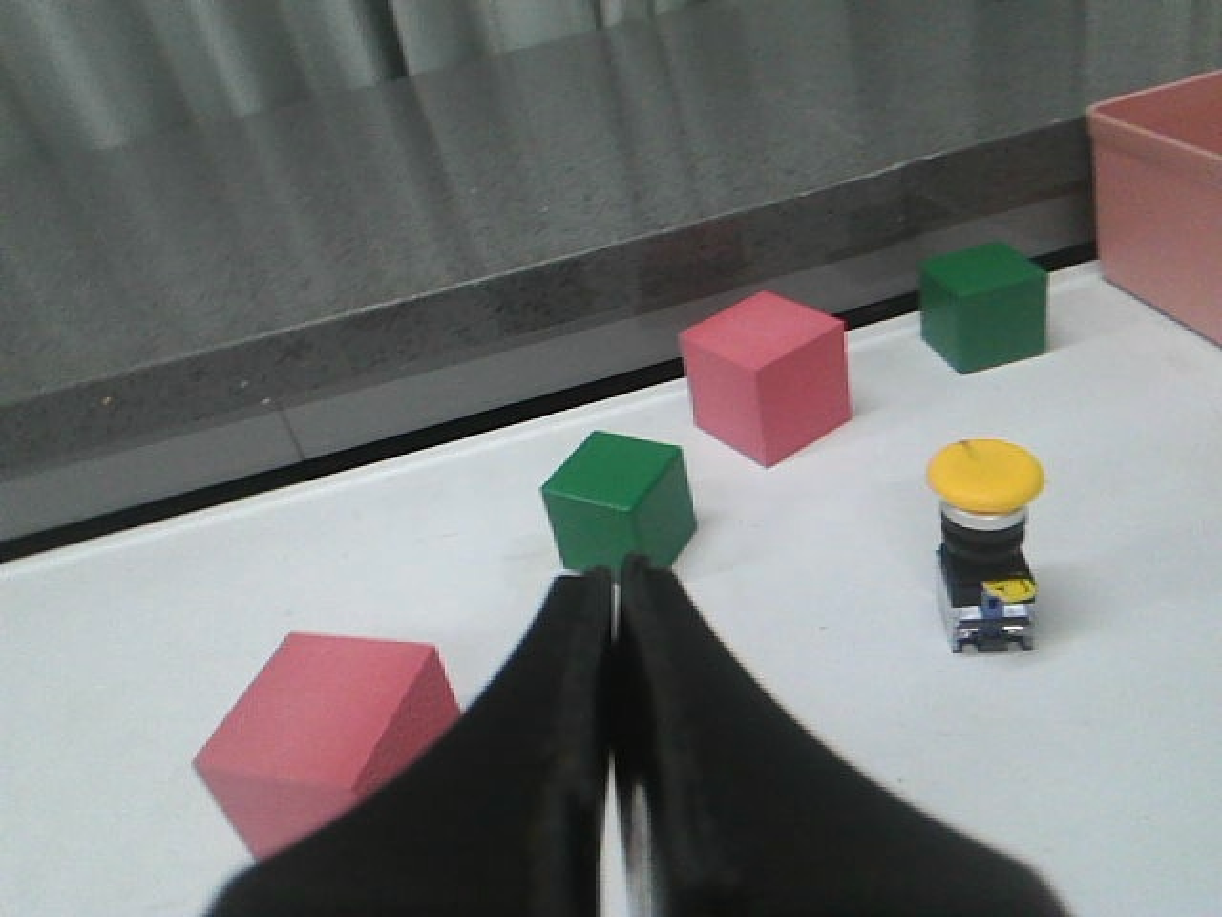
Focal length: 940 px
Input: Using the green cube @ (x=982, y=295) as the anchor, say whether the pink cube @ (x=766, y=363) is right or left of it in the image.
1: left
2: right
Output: 1
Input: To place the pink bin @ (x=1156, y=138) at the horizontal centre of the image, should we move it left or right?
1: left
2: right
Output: 1
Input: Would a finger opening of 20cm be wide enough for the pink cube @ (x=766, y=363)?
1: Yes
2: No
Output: 1
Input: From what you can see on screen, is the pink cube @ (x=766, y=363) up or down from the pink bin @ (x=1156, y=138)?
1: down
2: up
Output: 1
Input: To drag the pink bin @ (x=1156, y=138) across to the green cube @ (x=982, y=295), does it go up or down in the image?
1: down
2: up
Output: 1
